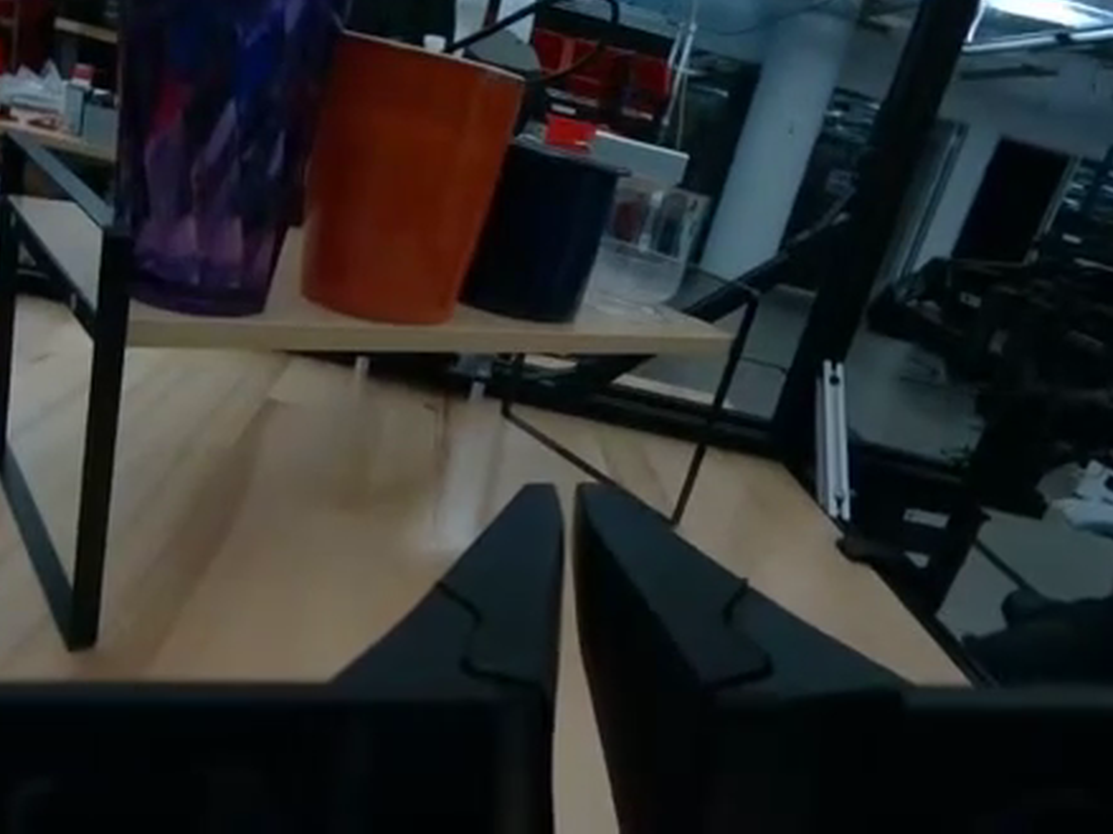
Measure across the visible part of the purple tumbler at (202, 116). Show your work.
True size ≈ 6.9 cm
Endpoints: (122, 114), (315, 119)
Size in the image = √((315 - 122)² + (119 - 114)²) = 193 px
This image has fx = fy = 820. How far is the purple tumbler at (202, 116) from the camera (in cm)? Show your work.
Depth = focal length · true size / size in the image = 820 · 6.9 / 193 = 29.3 cm
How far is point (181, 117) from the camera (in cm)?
29.0
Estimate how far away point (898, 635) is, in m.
0.524
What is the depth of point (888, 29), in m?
4.008
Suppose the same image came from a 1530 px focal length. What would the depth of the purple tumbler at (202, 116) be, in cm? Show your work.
Depth = focal length · true size / size in the image = 1530 · 6.9 / 193 = 54.7 cm
